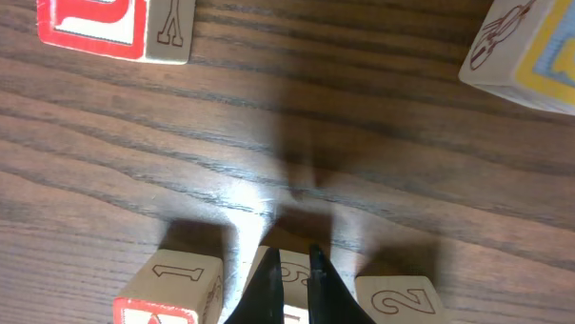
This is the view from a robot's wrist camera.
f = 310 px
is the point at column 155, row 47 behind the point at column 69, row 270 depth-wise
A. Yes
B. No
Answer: B
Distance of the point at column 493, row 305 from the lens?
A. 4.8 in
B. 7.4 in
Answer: A
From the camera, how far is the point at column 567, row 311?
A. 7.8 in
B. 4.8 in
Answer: B
